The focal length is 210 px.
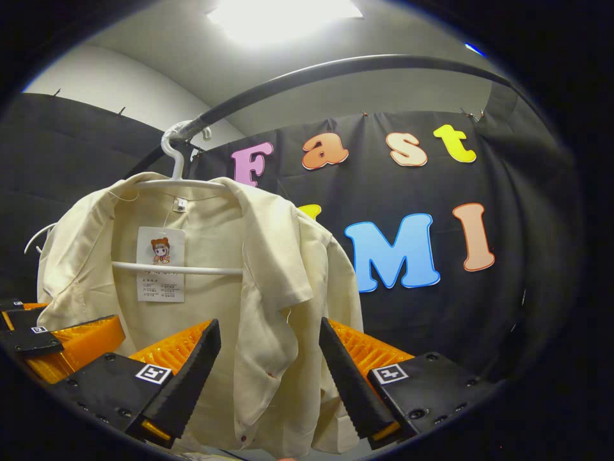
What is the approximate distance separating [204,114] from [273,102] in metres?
2.239

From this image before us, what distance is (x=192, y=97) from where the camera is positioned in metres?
1.428

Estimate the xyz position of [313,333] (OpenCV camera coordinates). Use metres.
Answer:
(0.009, 0.103, 0.160)

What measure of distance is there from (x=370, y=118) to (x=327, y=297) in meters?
1.067

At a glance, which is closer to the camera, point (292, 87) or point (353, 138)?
point (292, 87)

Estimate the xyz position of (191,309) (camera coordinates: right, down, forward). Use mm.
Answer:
(-115, 93, 171)

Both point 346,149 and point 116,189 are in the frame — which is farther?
point 346,149

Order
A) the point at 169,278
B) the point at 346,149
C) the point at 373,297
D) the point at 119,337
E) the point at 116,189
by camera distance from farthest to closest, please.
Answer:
the point at 346,149 > the point at 373,297 > the point at 169,278 > the point at 116,189 > the point at 119,337

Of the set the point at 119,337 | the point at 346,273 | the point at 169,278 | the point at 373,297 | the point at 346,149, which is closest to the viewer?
the point at 119,337

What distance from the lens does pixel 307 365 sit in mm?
159

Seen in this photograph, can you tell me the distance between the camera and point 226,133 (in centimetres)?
204.4

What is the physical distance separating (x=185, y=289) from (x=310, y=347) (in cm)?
14.1

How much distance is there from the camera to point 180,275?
0.174 meters

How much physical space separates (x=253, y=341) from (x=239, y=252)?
9.4 cm

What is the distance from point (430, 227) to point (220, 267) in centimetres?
75.3

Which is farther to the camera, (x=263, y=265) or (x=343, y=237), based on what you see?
(x=343, y=237)

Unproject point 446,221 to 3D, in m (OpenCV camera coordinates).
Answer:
(0.552, -0.044, 0.667)

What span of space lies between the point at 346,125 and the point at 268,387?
113.2 cm

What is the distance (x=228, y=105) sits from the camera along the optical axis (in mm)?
148

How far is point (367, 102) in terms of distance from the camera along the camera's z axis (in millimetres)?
1860

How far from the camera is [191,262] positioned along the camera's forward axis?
184 mm

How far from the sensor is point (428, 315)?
591 mm

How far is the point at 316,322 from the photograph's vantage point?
0.161m
